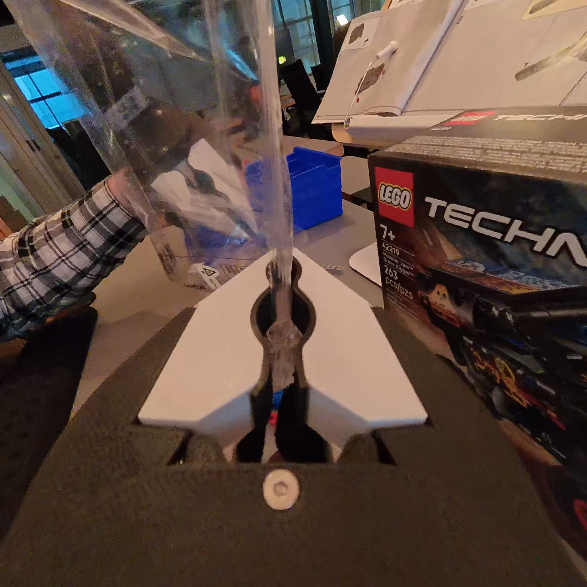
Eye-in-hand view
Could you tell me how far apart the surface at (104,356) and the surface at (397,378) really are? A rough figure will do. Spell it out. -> forty-four centimetres
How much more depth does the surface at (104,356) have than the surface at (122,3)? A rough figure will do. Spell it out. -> thirty-three centimetres
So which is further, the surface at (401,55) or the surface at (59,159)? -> the surface at (59,159)
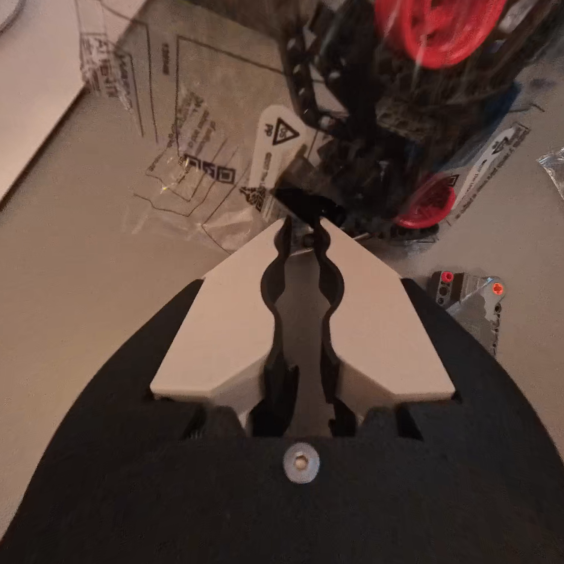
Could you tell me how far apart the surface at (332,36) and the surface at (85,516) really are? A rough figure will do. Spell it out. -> eleven centimetres
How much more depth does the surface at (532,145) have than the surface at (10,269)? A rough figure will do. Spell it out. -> four centimetres
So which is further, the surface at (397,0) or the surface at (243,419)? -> the surface at (243,419)
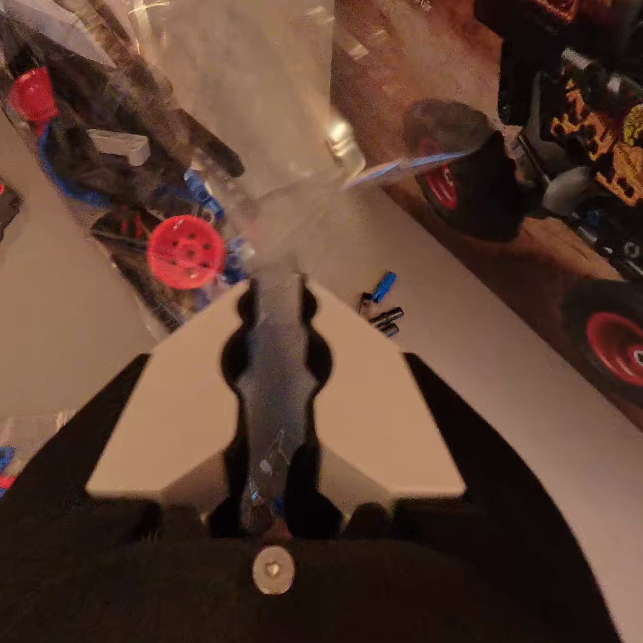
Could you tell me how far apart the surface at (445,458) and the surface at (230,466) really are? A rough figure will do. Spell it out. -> four centimetres
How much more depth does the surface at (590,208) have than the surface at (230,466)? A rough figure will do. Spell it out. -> four centimetres
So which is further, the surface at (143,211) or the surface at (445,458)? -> the surface at (143,211)
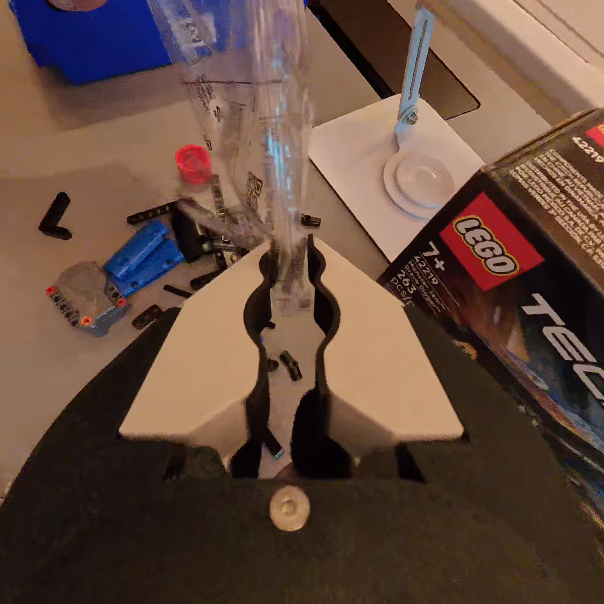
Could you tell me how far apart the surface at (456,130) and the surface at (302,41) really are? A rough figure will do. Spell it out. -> thirty-five centimetres
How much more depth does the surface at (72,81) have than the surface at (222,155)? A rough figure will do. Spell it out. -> twelve centimetres
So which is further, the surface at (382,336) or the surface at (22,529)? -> the surface at (382,336)
